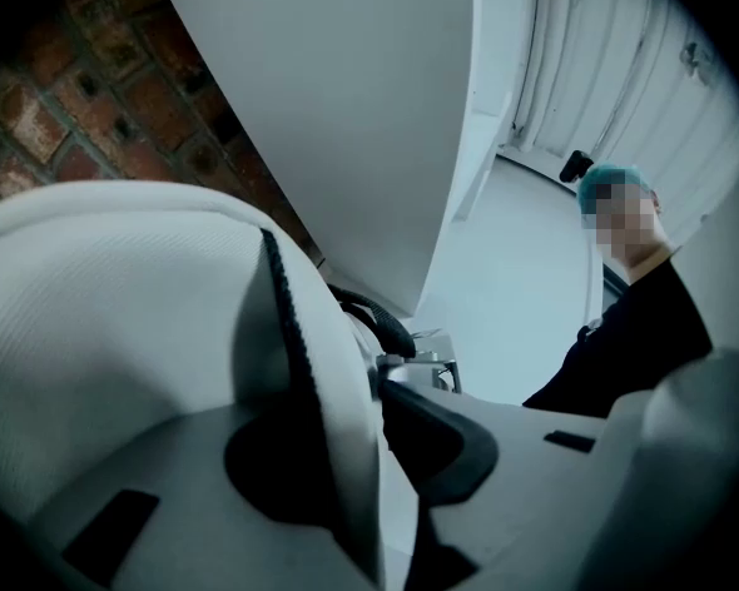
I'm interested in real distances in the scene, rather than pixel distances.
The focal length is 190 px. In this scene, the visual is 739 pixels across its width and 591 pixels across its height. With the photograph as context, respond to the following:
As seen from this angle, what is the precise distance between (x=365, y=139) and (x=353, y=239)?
166 mm

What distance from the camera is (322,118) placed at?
11.1cm

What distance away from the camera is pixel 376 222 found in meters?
0.20

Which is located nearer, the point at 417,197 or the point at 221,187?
the point at 417,197

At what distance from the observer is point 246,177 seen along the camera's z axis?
24.1cm

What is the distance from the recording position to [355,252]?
317 mm

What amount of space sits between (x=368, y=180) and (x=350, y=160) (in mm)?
24

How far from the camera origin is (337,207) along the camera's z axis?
22.0 cm

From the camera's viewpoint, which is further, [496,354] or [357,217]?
[496,354]

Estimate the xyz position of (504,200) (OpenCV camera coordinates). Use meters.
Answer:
(0.800, -0.554, 0.919)

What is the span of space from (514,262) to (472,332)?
0.42 m

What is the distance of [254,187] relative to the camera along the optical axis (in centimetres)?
26.4

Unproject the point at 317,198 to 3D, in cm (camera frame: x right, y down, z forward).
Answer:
(-6.8, -12.8, 22.8)

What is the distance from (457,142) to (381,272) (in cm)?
24.5

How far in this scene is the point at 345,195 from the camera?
19.2cm

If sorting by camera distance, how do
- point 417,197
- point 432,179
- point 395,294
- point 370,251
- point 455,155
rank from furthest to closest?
point 395,294 → point 370,251 → point 417,197 → point 432,179 → point 455,155

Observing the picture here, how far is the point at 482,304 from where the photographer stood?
0.73 m
